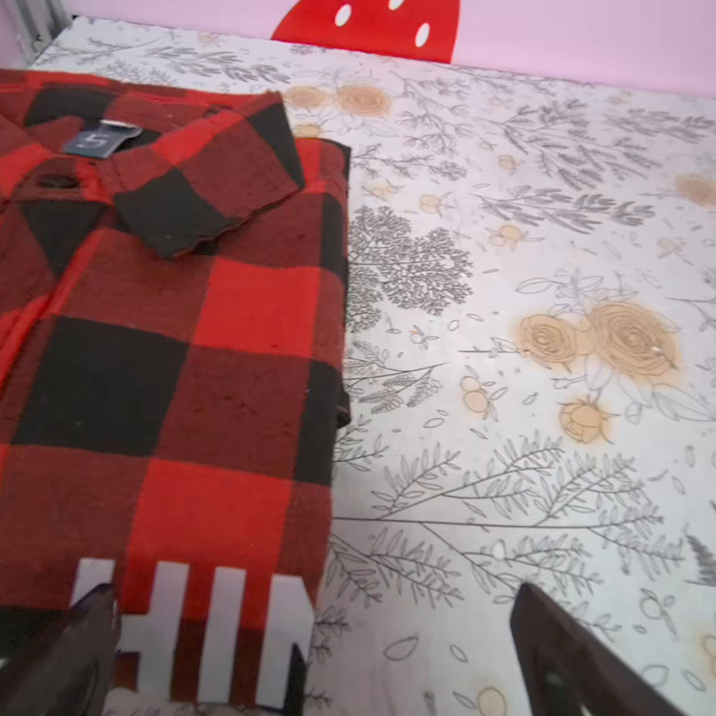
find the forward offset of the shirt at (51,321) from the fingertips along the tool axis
0.059 metres
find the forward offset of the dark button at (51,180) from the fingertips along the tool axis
0.102 metres
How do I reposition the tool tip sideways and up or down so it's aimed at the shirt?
0.084 metres to the left / 0.043 metres up
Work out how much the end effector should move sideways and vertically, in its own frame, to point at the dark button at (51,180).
0.099 metres to the left / 0.079 metres up
